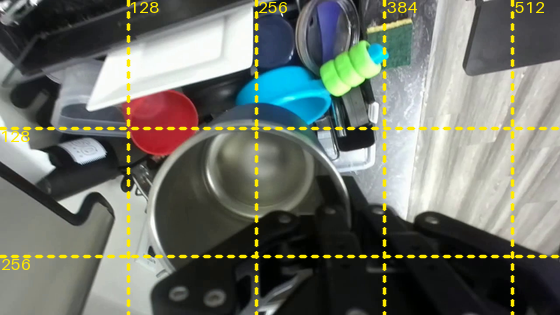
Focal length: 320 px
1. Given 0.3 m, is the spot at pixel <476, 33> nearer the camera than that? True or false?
false
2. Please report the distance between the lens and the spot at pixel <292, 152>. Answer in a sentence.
The z-distance from the camera to the spot at pixel <292, 152> is 0.217 m.
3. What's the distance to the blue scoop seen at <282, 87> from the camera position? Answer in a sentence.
The distance from the camera to the blue scoop seen at <282, 87> is 0.338 m.
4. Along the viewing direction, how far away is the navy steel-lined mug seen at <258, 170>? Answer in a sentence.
The navy steel-lined mug seen at <258, 170> is at a depth of 0.225 m.
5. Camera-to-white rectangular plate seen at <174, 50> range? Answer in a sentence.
The camera sees the white rectangular plate seen at <174, 50> at a depth of 0.340 m.
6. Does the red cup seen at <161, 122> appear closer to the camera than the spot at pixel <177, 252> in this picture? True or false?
false
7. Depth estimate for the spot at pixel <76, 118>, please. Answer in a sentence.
The spot at pixel <76, 118> sits 0.458 m from the camera.
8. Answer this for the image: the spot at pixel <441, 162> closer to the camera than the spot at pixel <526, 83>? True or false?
false
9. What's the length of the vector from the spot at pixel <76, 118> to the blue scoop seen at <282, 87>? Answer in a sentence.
The spot at pixel <76, 118> and the blue scoop seen at <282, 87> are 0.316 m apart.
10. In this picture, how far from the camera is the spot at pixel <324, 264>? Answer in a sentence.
The spot at pixel <324, 264> sits 0.089 m from the camera.
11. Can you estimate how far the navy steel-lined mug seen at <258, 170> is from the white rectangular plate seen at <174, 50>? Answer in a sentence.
The distance from the white rectangular plate seen at <174, 50> to the navy steel-lined mug seen at <258, 170> is 0.194 m.
